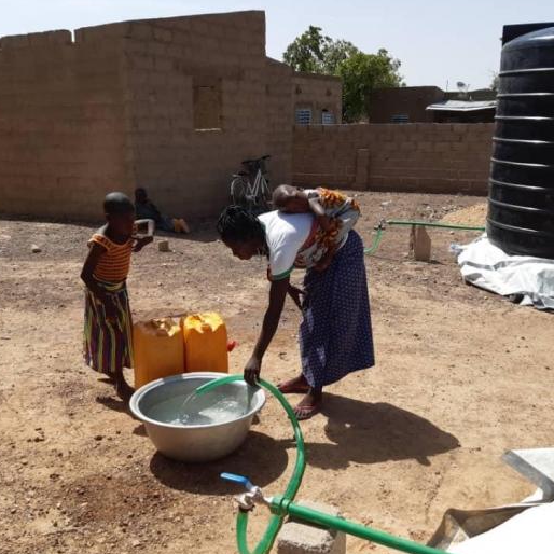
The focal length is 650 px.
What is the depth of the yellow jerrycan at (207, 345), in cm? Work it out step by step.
Edge pixels: (206, 311), (206, 371)
Real size ~ 31.6 cm
Size in pixels = 371 - 311 = 60 px
Distance from the camera = focal length * real size / size in pixels = 650 * 31.6 / 60 = 342.3 cm
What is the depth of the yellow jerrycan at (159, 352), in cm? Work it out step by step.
Edge pixels: (158, 317), (158, 379)
Real size ~ 31.6 cm
Size in pixels = 379 - 317 = 62 px
Distance from the camera = focal length * real size / size in pixels = 650 * 31.6 / 62 = 331.3 cm
